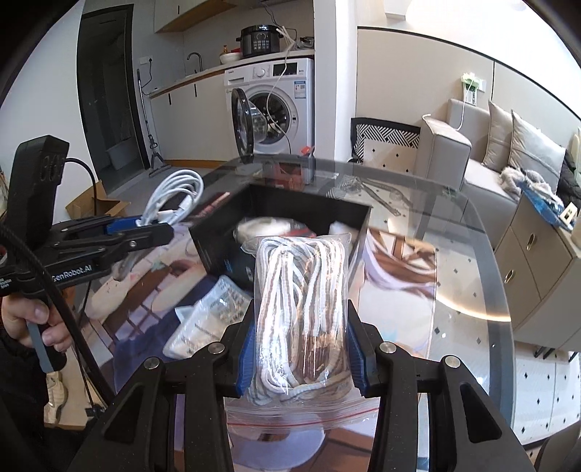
the surface at <258, 81> depth (from camera) - 102.9 cm
the surface at <416, 200> depth value - 46.8 cm
the surface at <252, 339> z distance from camera - 9.2 cm
nearest pick (the surface at <249, 211>, the surface at <322, 74>) - the surface at <249, 211>
the surface at <303, 365> camera depth - 9.2 cm
the surface at <406, 114> → the surface at <303, 365> length - 176.6 cm
Euclidean the surface at <249, 211>–the surface at <252, 339> - 25.1 cm
